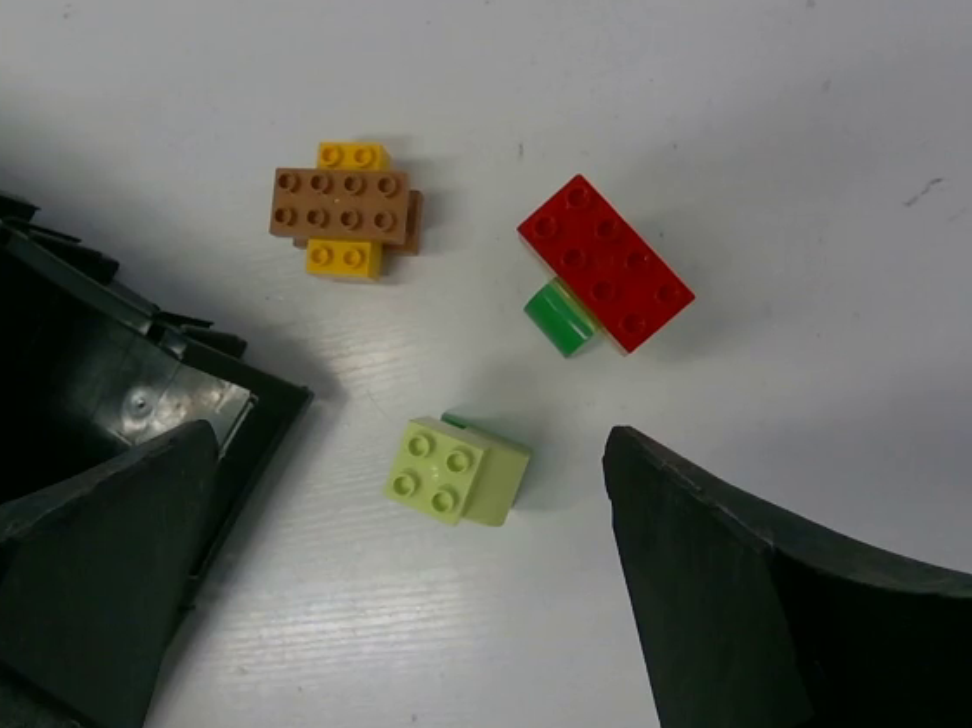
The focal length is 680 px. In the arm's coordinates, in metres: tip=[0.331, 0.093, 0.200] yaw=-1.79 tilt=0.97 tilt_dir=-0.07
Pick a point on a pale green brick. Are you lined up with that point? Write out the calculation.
Pale green brick: pixel (458, 470)
Spot straight below the gripper: (509, 425)
Gap right in the image ≈ -0.012 m
Gap up in the image ≈ -0.016 m
Image right, in the arm's axes = (cos(yaw), sin(yaw)) = (cos(-1.79), sin(-1.79)) = (-0.217, -0.976)
Image up, in the arm's axes = (-sin(yaw), cos(yaw)) = (0.976, -0.217)
Move = gap right · image right + gap up · image up = -0.012 · (-0.217, -0.976) + (-0.016) · (0.976, -0.217) = (-0.013, 0.015) m
New position = tip + move = (0.331, 0.093) + (-0.013, 0.015) = (0.318, 0.108) m
Length of the move = √((-0.013)² + 0.015²) = 0.01985 m
Lined up (within 0.02 m)? 0.01985 < 0.02, so yes
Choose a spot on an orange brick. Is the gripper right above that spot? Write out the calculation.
Orange brick: pixel (345, 208)
Spot straight below the gripper: (509, 425)
Gap right in the image ≈ -0.069 m
Gap up in the image ≈ 0.098 m
Image right, in the arm's axes = (cos(yaw), sin(yaw)) = (cos(-1.79), sin(-1.79)) = (-0.217, -0.976)
Image up, in the arm's axes = (-sin(yaw), cos(yaw)) = (0.976, -0.217)
Move = gap right · image right + gap up · image up = -0.069 · (-0.217, -0.976) + 0.098 · (0.976, -0.217) = (0.111, 0.046) m
New position = tip + move = (0.331, 0.093) + (0.111, 0.046) = (0.442, 0.139) m
Length of the move = √(0.111² + 0.046²) = 0.120 m
Lined up (within 0.02 m)? 0.120 ≥ 0.02, so no
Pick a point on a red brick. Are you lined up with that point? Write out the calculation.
Red brick: pixel (609, 262)
Spot straight below the gripper: (509, 425)
Gap right in the image ≈ 0.046 m
Gap up in the image ≈ 0.060 m
Image right, in the arm's axes = (cos(yaw), sin(yaw)) = (cos(-1.79), sin(-1.79)) = (-0.217, -0.976)
Image up, in the arm's axes = (-sin(yaw), cos(yaw)) = (0.976, -0.217)
Move = gap right · image right + gap up · image up = 0.046 · (-0.217, -0.976) + 0.060 · (0.976, -0.217) = (0.049, -0.058) m
New position = tip + move = (0.331, 0.093) + (0.049, -0.058) = (0.380, 0.035) m
Length of the move = √(0.049² + (-0.058)²) = 0.076 m
Lined up (within 0.02 m)? 0.076 ≥ 0.02, so no
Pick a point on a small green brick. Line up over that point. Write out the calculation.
Small green brick: pixel (560, 318)
Spot straight below the gripper: (509, 425)
Gap right in the image ≈ 0.025 m
Gap up in the image ≈ 0.049 m
Image right, in the arm's axes = (cos(yaw), sin(yaw)) = (cos(-1.79), sin(-1.79)) = (-0.217, -0.976)
Image up, in the arm's axes = (-sin(yaw), cos(yaw)) = (0.976, -0.217)
Move = gap right · image right + gap up · image up = 0.025 · (-0.217, -0.976) + 0.049 · (0.976, -0.217) = (0.042, -0.035) m
New position = tip + move = (0.331, 0.093) + (0.042, -0.035) = (0.373, 0.058) m
Length of the move = √(0.042² + (-0.035)²) = 0.055 m
Lined up before the move (within 0.02 m)? 0.055 ≥ 0.02, so no
